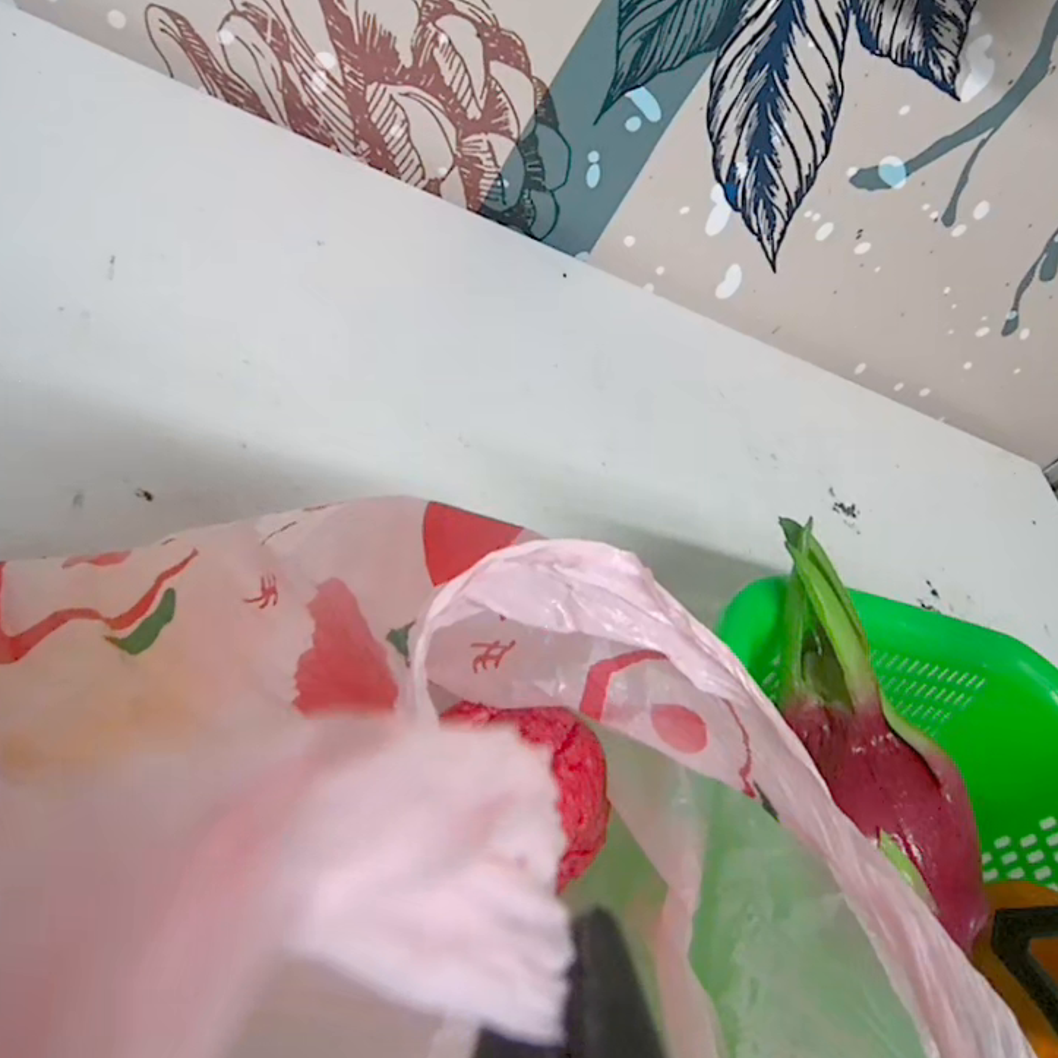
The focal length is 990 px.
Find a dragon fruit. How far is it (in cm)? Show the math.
Location: (890, 777)
Opposite edges: (786, 604), (983, 933)
Span in pixels = √((983 − 786)² + (933 − 604)²) = 383 px
Actual span ≈ 14.0 cm
Depth = focal length × actual span ÷ span in pixels = 990 × 14.0 ÷ 383 = 36.2 cm
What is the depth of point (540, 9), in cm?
57.1
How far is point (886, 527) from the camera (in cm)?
69.4
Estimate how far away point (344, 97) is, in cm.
58.5
